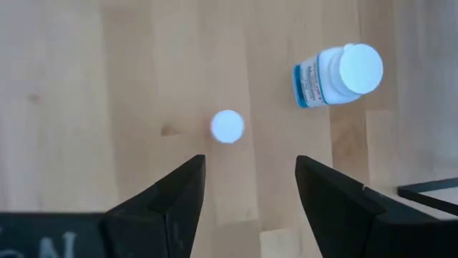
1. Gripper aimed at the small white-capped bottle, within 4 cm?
No.
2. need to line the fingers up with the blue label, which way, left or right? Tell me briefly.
Right, as far as I can tell.
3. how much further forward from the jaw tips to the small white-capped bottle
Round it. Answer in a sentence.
I'd say 9 cm.
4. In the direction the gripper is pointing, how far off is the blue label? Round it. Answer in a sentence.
The blue label is 12 cm ahead.
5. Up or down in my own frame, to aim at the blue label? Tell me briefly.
Should be up.
